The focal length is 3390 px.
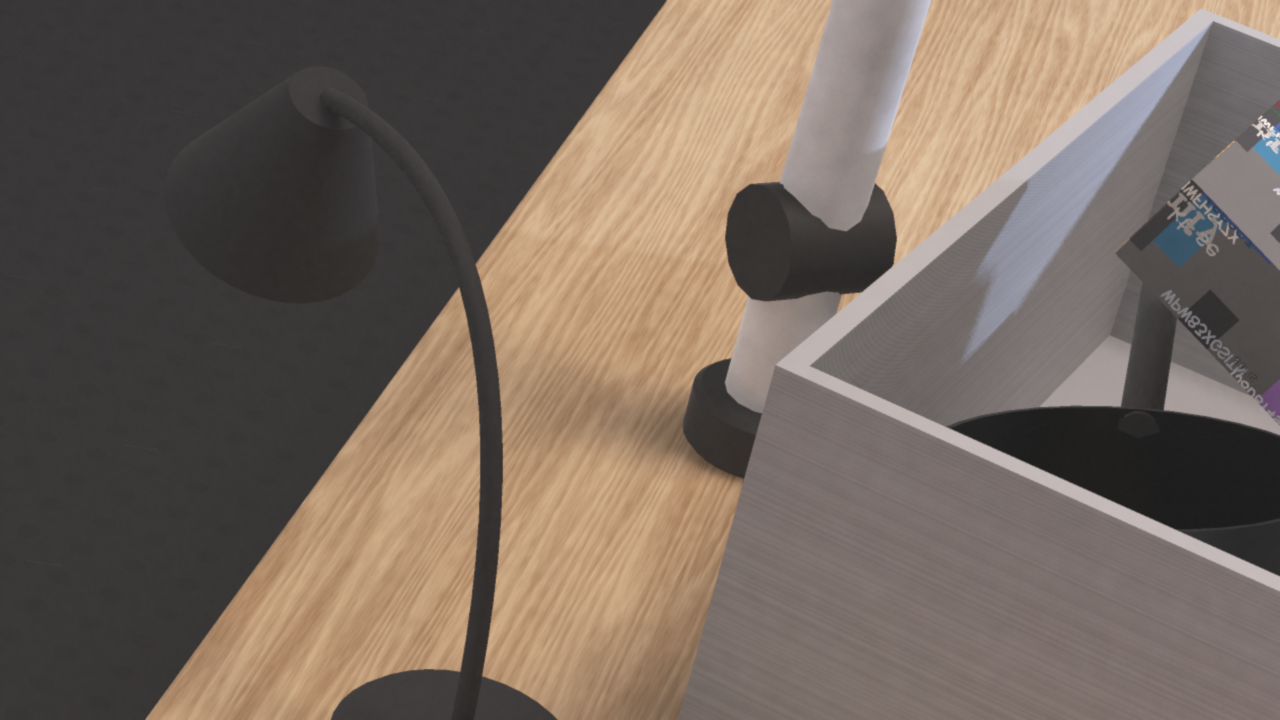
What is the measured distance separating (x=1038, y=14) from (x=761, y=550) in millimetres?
1069

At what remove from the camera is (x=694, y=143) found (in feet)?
7.269

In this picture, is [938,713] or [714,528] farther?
[714,528]

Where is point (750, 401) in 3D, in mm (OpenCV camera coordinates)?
(60, 23, 1855)

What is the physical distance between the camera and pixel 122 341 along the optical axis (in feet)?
11.281

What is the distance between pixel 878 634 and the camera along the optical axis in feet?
5.064

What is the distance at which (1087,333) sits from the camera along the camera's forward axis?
2038 millimetres

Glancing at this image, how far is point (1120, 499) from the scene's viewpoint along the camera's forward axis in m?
1.723

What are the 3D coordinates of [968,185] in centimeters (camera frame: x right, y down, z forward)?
(21.8, -11.6, 225.2)

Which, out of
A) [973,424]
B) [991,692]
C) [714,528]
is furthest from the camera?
[714,528]

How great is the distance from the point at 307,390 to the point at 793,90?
1216 mm

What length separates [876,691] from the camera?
5.102ft

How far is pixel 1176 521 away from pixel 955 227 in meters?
0.191

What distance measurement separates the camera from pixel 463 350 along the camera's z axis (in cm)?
191.6

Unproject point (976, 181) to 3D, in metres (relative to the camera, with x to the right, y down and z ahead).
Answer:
(0.224, -0.119, 2.260)

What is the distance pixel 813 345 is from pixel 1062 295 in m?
0.425

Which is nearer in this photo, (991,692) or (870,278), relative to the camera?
(991,692)

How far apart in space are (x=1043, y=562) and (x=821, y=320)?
0.368 m

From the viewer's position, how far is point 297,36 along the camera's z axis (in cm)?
415.0

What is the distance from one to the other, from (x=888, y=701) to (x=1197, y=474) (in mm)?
247

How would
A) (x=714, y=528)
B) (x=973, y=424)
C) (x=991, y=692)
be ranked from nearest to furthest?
(x=991, y=692)
(x=973, y=424)
(x=714, y=528)

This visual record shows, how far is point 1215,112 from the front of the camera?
2016 mm
